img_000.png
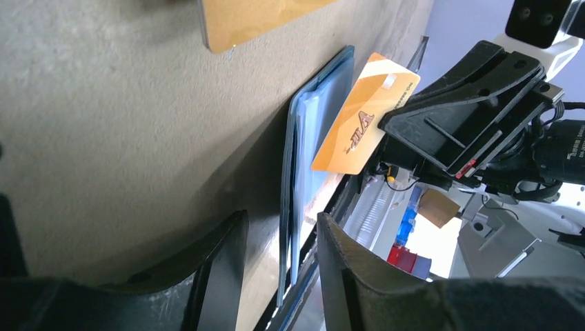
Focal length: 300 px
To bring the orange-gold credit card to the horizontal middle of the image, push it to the left.
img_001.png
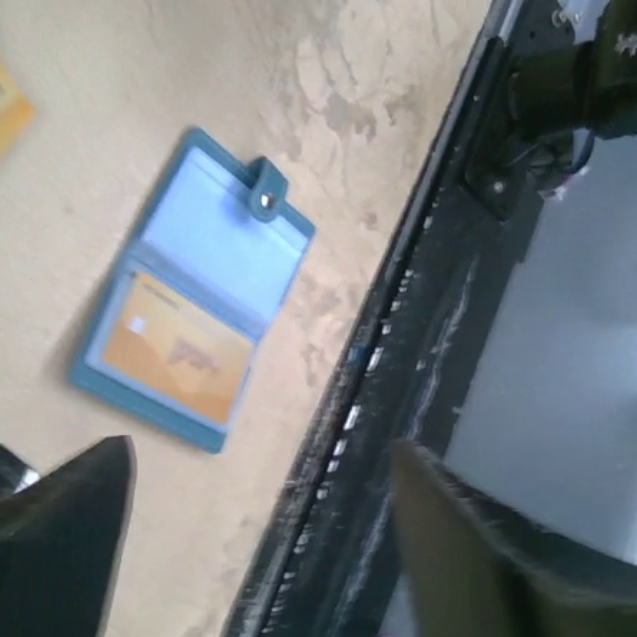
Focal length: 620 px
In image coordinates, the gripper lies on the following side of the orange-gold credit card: right.
